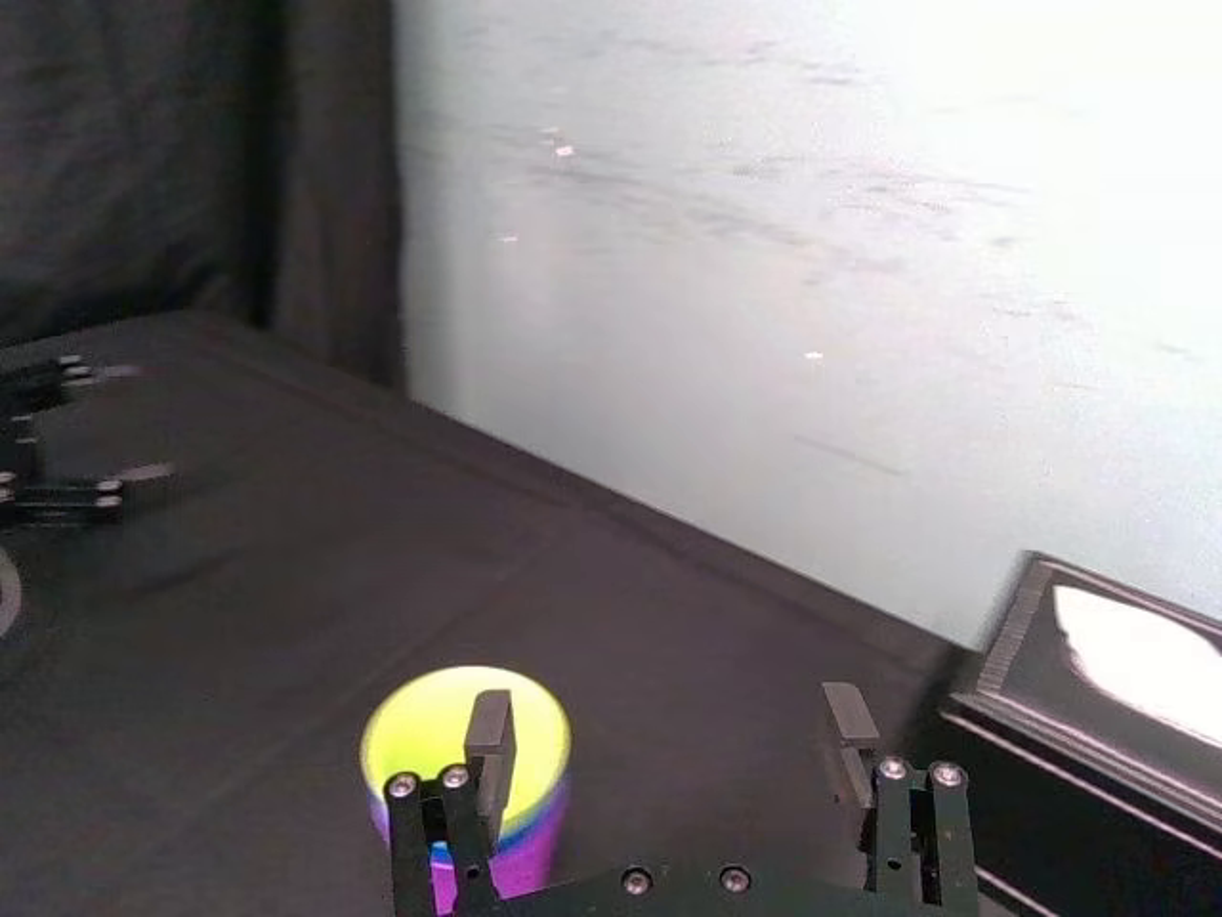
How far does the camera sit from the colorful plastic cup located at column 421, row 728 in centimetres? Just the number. 27.2
